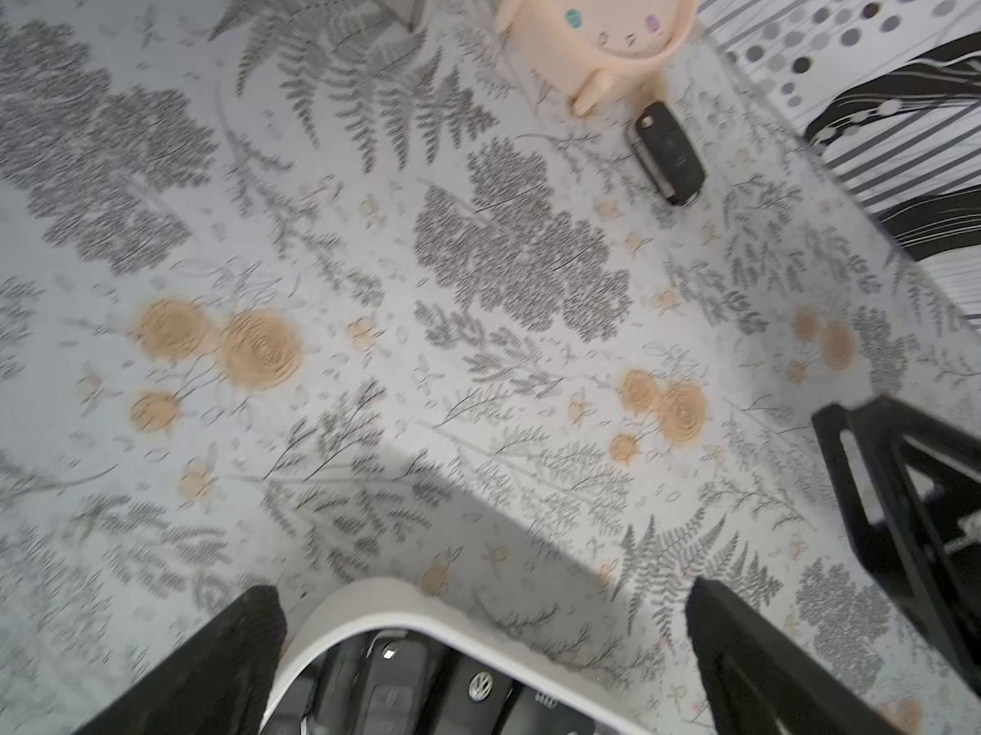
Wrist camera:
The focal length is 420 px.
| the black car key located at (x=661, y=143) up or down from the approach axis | up |
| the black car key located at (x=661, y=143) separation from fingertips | 297 mm |
